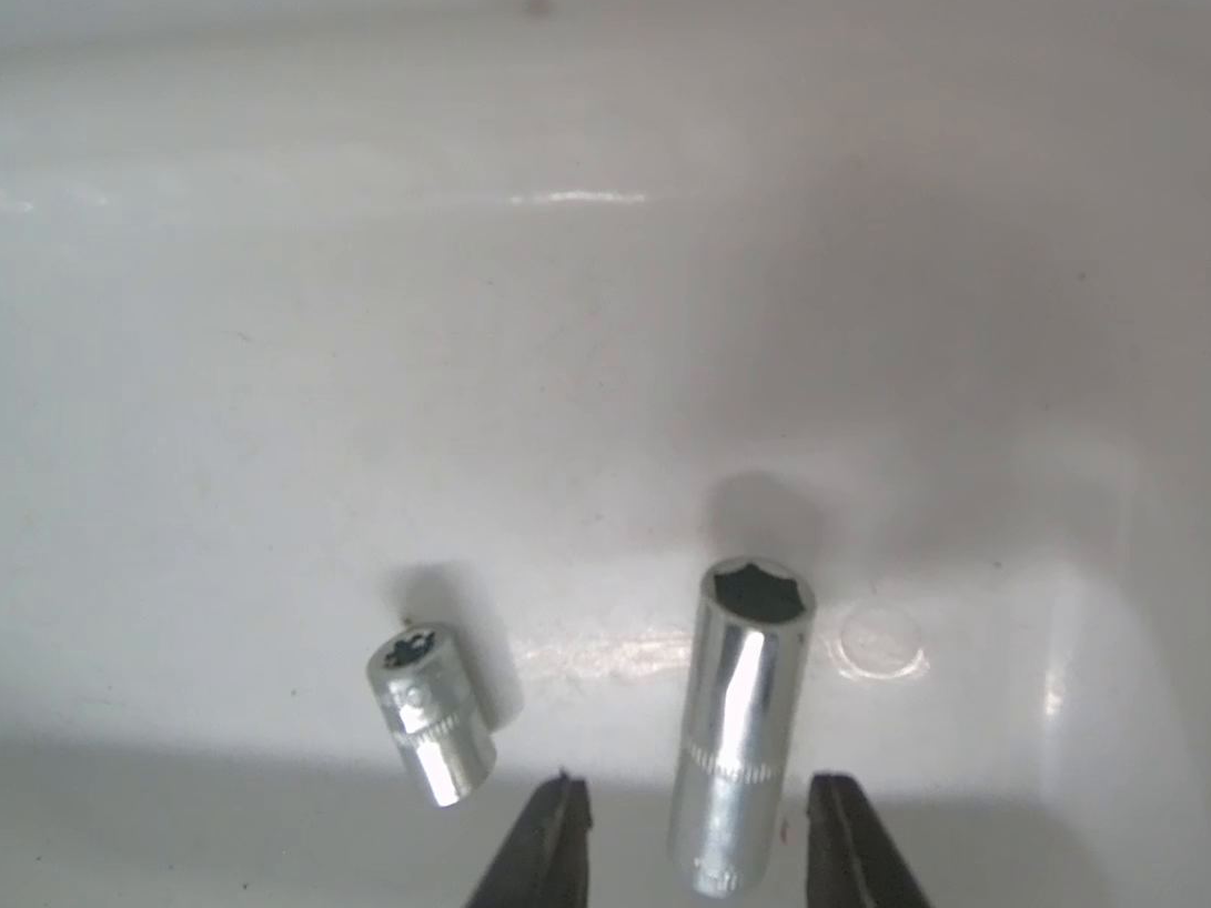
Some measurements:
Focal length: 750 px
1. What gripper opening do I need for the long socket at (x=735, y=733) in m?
Roughly 0.016 m.
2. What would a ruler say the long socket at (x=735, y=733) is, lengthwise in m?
Roughly 0.049 m.
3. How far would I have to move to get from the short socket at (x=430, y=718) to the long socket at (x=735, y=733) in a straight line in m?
Roughly 0.055 m.
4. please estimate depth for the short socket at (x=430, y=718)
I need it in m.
Roughly 0.126 m.
